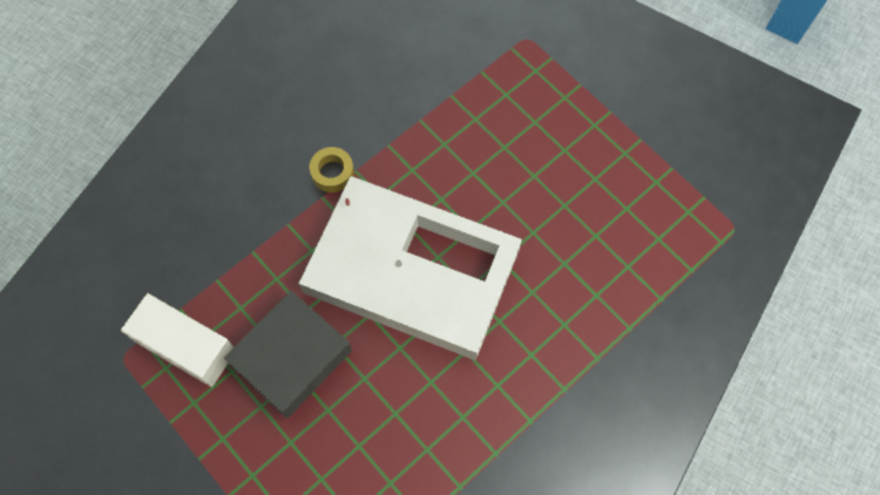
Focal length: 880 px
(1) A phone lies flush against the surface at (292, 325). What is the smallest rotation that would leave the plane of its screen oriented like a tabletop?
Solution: 0 degrees
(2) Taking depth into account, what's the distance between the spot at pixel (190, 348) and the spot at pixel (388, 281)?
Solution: 0.231m
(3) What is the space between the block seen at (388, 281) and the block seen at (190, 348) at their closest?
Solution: 0.101m
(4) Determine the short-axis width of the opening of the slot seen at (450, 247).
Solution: 0.049m
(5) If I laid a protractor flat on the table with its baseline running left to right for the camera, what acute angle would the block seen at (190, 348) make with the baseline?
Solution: 30 degrees
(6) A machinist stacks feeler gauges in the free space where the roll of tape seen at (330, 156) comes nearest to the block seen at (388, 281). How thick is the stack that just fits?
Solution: 0.007m
